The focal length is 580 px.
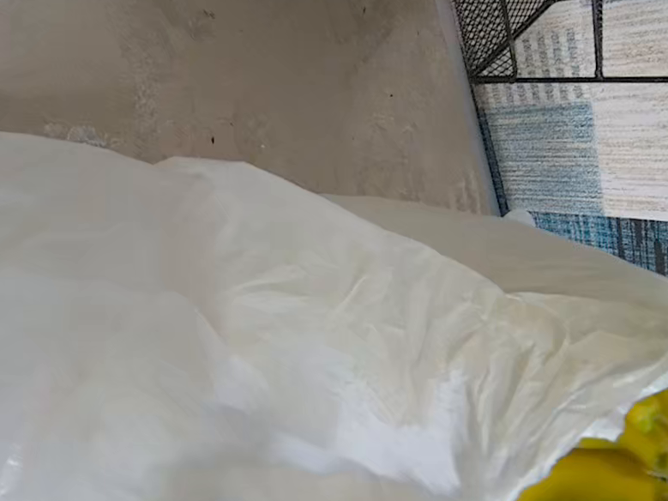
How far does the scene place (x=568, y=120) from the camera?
620mm

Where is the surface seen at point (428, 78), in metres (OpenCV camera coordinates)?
(0.086, -0.147, 0.578)

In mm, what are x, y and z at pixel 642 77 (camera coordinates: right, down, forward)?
(269, -137, 549)

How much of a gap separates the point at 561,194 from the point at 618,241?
0.080 metres

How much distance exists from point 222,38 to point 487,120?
1.175 feet

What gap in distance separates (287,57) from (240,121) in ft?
0.203

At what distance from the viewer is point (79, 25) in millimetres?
348

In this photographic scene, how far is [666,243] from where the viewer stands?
2.083 feet

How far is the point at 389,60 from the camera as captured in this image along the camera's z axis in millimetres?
539

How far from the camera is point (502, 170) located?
2.319ft

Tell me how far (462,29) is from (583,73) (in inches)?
4.70

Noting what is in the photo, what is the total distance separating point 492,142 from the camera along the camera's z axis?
2.272ft

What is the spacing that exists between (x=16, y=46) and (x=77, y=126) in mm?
49

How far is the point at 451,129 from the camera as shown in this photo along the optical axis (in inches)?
24.31

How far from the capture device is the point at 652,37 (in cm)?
52.7

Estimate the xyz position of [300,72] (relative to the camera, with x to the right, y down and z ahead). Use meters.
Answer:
(-0.028, -0.125, 0.468)

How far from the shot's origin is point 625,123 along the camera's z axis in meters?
0.586
